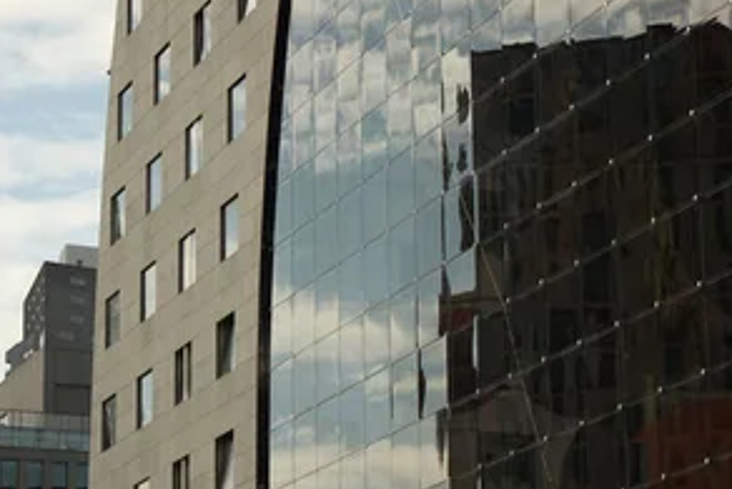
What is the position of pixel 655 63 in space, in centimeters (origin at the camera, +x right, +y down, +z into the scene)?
(497, -310, 4108)

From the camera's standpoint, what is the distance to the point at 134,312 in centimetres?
6913

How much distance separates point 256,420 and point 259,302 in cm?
299

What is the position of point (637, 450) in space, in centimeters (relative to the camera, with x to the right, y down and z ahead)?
(463, 351, 4061)

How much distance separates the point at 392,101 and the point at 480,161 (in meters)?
5.37

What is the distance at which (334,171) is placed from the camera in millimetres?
55551

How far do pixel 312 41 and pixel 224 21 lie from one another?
21.6 ft

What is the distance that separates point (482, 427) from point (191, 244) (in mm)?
20298

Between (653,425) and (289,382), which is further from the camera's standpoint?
(289,382)

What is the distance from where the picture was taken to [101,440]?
71.1 metres

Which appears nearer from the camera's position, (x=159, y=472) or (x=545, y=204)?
(x=545, y=204)

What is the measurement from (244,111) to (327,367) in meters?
9.67

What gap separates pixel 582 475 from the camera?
42.5 m

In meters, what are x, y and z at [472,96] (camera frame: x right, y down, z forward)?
(2.16, -3.01, 48.32)

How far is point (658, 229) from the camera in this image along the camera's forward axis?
40.4 m

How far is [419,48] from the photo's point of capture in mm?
51124

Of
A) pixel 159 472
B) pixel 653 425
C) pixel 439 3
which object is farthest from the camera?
pixel 159 472

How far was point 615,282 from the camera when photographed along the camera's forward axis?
4165 cm

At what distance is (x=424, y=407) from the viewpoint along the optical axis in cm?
4951

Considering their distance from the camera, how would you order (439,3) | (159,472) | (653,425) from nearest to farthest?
(653,425) → (439,3) → (159,472)

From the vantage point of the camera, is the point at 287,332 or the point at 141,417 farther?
the point at 141,417

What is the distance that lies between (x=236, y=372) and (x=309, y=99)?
764cm

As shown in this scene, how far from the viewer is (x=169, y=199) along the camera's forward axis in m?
66.9
